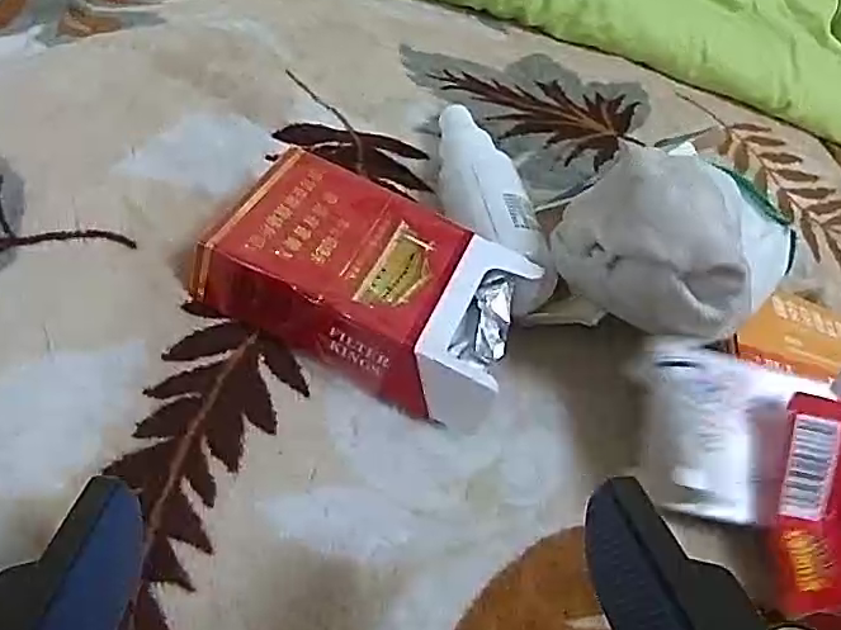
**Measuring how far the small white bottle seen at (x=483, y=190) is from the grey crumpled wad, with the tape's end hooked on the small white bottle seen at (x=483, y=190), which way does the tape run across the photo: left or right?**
right

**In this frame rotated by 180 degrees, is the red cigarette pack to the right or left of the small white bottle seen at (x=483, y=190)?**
right

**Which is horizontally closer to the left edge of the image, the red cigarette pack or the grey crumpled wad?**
the red cigarette pack

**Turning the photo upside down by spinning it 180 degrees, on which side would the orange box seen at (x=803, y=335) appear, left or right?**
left

